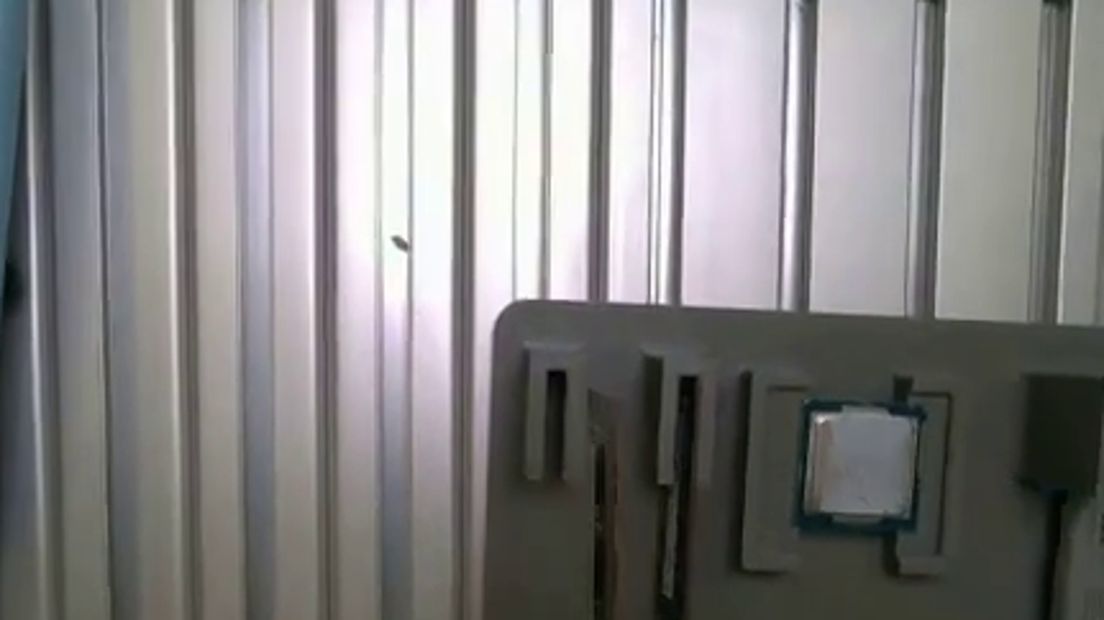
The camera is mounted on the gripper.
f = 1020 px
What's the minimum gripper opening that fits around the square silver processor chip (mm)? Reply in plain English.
In reality, the square silver processor chip is 32 millimetres wide.

